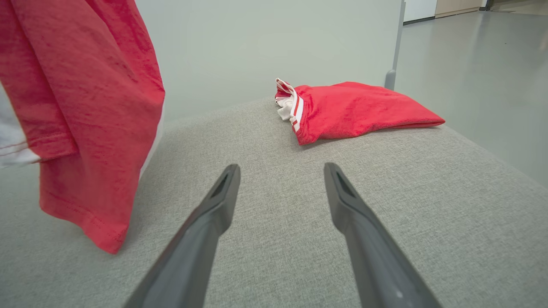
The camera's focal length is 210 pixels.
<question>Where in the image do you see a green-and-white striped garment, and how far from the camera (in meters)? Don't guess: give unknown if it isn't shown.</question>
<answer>unknown</answer>
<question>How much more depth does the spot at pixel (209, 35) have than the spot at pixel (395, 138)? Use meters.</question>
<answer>0.351</answer>
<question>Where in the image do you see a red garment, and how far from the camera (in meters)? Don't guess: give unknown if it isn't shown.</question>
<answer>(99, 107), 0.167 meters</answer>
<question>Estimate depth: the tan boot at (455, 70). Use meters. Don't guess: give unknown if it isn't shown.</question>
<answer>unknown</answer>
